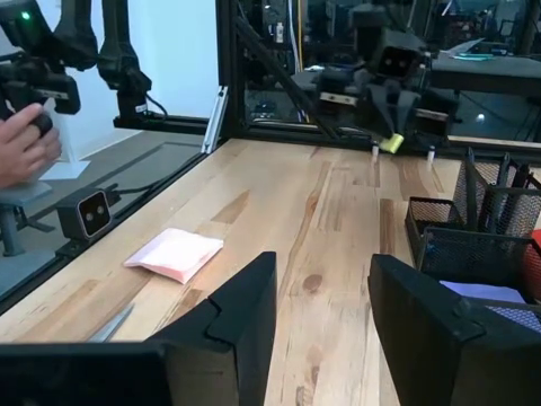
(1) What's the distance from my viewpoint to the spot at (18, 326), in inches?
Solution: The camera is 12.2 in from the spot at (18, 326).
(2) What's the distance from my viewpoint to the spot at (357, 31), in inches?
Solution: The camera is 18.9 in from the spot at (357, 31).
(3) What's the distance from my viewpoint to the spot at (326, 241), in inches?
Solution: The camera is 16.7 in from the spot at (326, 241).
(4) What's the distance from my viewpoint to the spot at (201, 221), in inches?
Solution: The camera is 18.4 in from the spot at (201, 221).
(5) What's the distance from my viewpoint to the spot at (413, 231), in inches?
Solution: The camera is 16.3 in from the spot at (413, 231).
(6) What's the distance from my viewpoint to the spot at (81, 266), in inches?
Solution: The camera is 15.1 in from the spot at (81, 266).
